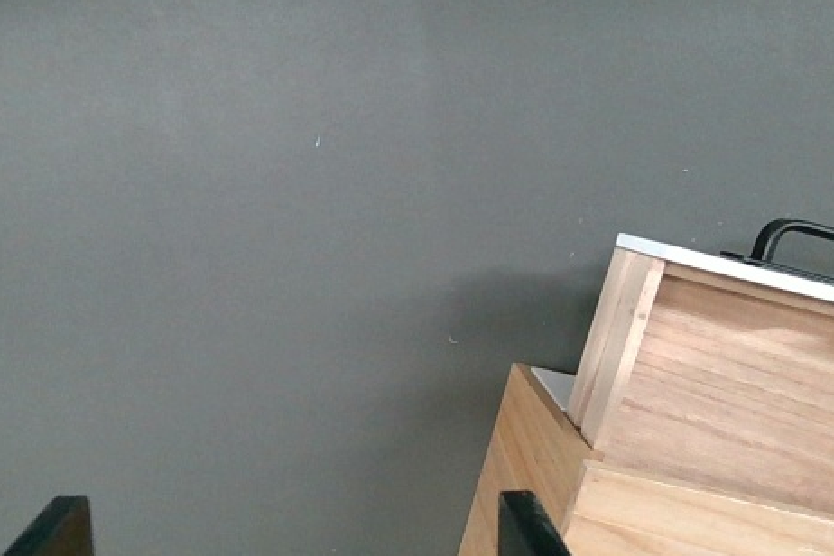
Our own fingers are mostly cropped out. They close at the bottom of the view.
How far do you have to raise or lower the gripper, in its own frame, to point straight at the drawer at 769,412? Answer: 60 mm down.
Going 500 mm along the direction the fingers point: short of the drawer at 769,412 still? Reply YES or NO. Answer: NO.
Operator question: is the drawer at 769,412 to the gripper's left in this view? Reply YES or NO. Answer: NO.
